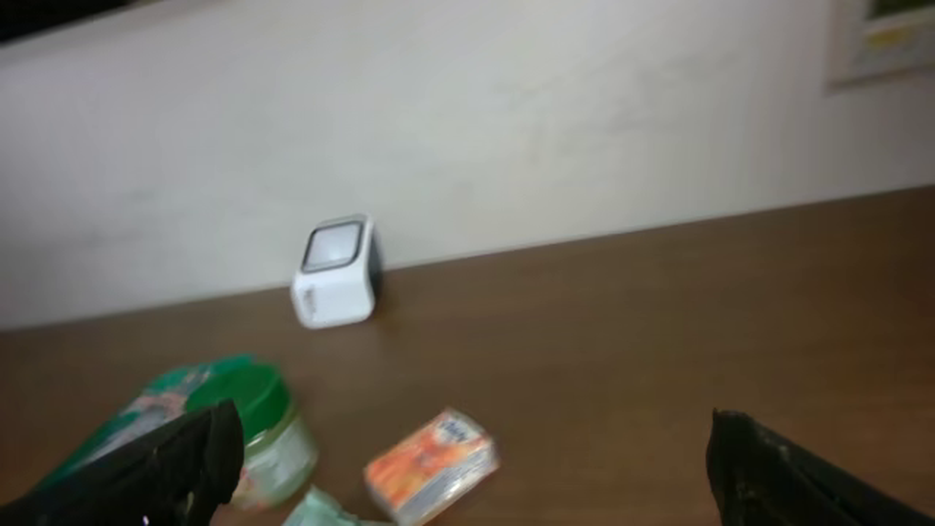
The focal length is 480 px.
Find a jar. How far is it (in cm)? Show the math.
Location: (281, 453)
Endpoints: (223, 373), (286, 498)
Apparent size = √((286 − 223)² + (498 − 373)²) = 140 px
Real size ≈ 9.9 cm
Distance = focal length × real size / apparent size = 480 × 9.9 / 140 = 33.9 cm
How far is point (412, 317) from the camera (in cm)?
53.7
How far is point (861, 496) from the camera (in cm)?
6.2
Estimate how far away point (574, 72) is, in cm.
54.7
